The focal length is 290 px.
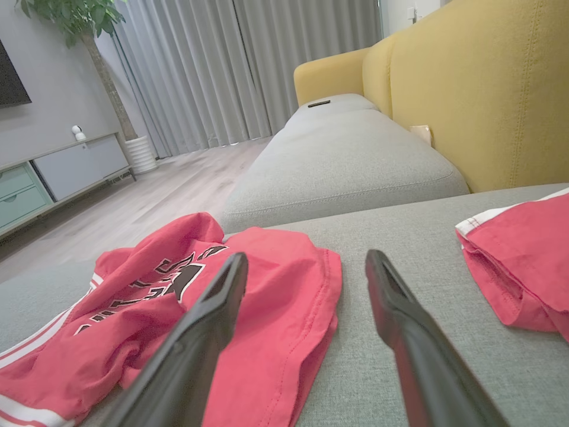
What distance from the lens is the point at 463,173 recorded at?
63.3 centimetres

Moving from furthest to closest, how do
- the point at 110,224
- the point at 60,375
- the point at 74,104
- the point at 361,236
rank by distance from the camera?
the point at 74,104, the point at 110,224, the point at 361,236, the point at 60,375

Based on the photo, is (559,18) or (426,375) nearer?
(426,375)

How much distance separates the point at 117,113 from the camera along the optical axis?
3251 mm

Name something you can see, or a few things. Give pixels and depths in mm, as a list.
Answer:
- garment [255, 308]: 233 mm

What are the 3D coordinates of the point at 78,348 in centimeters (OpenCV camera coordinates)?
(-16.0, 10.5, 22.4)

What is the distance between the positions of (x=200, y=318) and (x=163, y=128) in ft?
14.311

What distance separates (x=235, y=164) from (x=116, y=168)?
1.140 meters

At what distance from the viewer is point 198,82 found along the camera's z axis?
12.136 feet

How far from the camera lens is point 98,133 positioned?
125.95 inches

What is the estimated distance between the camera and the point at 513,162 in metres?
0.488

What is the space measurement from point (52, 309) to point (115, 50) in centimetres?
425.1

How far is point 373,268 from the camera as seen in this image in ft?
0.314

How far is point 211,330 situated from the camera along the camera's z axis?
0.252ft

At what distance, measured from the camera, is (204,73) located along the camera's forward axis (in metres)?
3.656

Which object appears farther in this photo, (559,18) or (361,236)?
(559,18)

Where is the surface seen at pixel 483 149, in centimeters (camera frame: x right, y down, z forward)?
(38.4, -12.4, 54.5)

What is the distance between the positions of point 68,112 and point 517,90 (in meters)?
3.504
